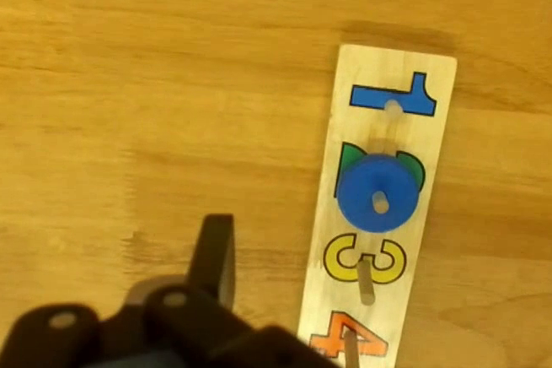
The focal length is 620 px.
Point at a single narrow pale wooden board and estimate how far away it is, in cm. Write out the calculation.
Location: (391, 299)
Edges: (316, 201), (425, 221)
Size in pixels = √((425 - 316)² + (221 - 201)²) = 111 px
True size ≈ 5.4 cm
Distance from the camera = focal length · true size / size in pixels = 620 · 5.4 / 111 = 30.2 cm
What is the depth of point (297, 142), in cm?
29.6
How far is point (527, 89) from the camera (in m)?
0.285
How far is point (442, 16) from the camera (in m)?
0.276
